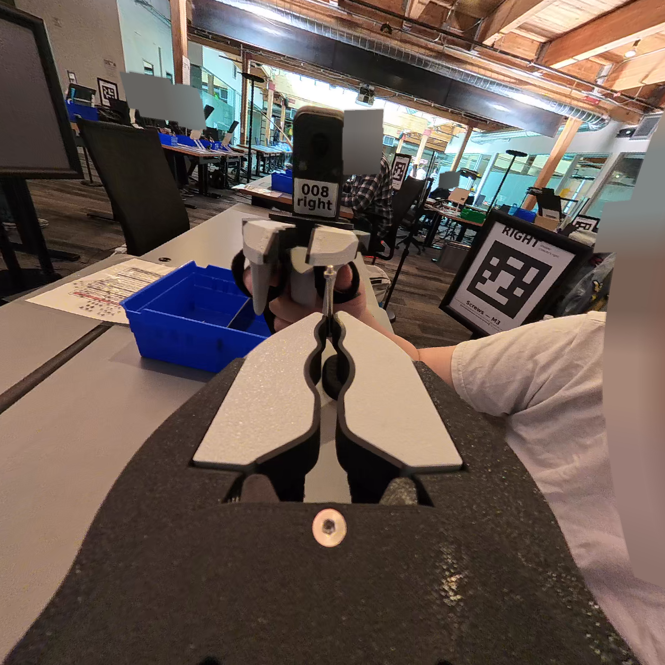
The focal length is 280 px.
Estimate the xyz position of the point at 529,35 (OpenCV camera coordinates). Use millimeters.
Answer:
(3122, -4704, 4424)

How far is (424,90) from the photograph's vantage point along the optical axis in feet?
16.134

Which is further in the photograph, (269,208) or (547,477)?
(269,208)

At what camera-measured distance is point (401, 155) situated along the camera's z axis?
2.470m

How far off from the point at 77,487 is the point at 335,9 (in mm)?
6258

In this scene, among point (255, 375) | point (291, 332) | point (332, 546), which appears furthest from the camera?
point (291, 332)

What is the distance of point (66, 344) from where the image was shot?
1.456 feet

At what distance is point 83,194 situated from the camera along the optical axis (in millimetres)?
3415

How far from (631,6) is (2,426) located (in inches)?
254.45

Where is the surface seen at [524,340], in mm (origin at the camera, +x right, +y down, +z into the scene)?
(246, 11, 359)

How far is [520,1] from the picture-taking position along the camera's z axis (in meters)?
3.549

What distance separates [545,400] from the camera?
1.093 feet

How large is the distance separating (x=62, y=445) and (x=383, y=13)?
20.786ft

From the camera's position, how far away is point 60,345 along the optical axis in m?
0.439

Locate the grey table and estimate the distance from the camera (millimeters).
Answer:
(71, 450), 315 millimeters

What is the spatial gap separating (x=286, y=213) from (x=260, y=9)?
4.723 meters

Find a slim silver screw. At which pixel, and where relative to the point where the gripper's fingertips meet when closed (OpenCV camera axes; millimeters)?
(328, 291), offset (-1, -13, -2)

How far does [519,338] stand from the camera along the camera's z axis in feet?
1.204

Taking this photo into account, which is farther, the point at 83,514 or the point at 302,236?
the point at 83,514
